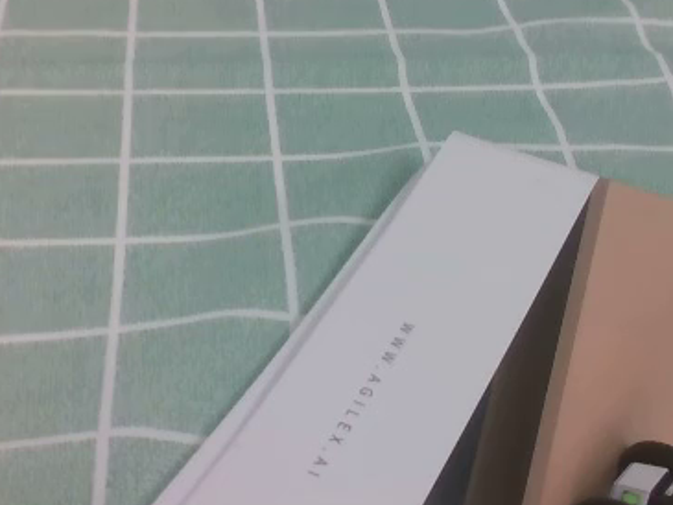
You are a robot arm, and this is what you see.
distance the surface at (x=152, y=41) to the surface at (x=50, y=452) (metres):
0.196
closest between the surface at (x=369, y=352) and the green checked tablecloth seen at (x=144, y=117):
surface at (x=369, y=352)
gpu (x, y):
Not in frame
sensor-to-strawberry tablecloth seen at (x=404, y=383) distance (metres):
Not in this picture
